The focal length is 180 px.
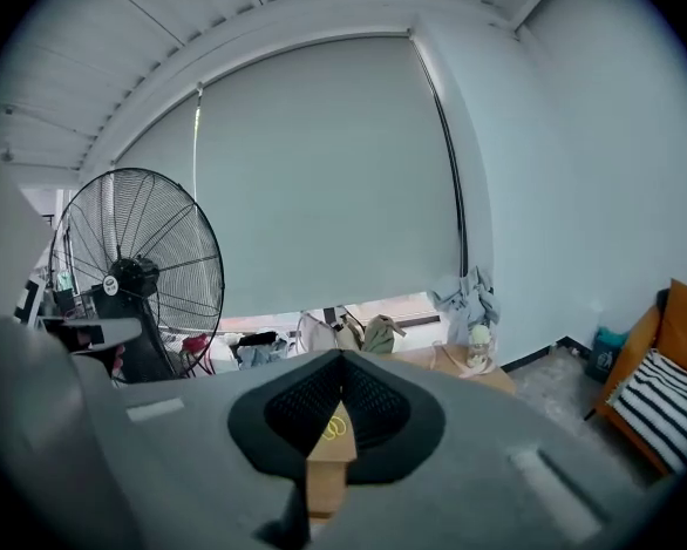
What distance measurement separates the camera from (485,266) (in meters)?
0.830

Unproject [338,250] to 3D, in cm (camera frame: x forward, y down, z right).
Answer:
(103.5, -14.5, -3.2)

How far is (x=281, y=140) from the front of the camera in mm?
891

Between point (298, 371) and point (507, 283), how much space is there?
1.148 meters

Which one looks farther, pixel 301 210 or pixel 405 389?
pixel 301 210

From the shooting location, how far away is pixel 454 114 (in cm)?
71.5

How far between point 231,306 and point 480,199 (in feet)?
5.515

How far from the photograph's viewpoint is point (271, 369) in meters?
0.080

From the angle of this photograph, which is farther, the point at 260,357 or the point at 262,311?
the point at 262,311

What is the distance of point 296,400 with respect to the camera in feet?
0.229

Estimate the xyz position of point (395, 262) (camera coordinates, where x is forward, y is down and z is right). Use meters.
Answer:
(1.050, -0.077, 0.317)

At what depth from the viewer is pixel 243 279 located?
1.079 m

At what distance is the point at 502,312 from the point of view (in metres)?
0.806

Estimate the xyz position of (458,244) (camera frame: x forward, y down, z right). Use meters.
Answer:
(1.024, -0.192, 0.754)

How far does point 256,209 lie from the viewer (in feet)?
3.243

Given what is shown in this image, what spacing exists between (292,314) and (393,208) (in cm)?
99.0

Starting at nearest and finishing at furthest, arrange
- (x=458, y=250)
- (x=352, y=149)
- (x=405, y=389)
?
1. (x=405, y=389)
2. (x=352, y=149)
3. (x=458, y=250)

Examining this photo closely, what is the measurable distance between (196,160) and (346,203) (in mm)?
1163

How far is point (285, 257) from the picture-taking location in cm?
104.7

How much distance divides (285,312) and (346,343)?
18.53 inches

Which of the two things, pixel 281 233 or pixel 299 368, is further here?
pixel 281 233

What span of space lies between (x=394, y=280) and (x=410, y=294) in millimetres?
151

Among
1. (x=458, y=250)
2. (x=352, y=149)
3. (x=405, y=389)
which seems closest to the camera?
(x=405, y=389)
